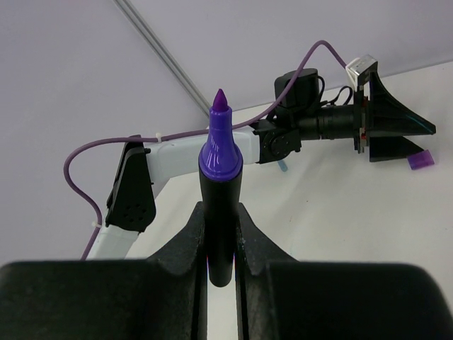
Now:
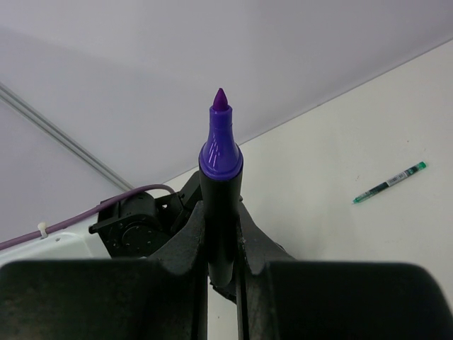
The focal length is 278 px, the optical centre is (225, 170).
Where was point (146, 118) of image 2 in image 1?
[244, 32]
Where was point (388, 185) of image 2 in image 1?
out of view
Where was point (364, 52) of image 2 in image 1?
out of view
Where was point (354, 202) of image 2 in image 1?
out of view
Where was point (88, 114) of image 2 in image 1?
[182, 16]
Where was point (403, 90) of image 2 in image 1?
out of view
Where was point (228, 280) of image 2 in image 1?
moved
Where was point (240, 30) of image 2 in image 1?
out of view
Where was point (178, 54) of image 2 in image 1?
out of view
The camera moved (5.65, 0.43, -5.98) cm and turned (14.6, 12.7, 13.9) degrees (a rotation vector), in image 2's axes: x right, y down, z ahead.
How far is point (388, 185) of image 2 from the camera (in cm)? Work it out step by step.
Match in image 1: out of view, so can't triangulate
Estimated depth ≈ 42.8 cm
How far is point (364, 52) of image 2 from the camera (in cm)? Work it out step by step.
Match in image 1: out of view, so can't triangulate
Estimated depth ≈ 63.1 cm
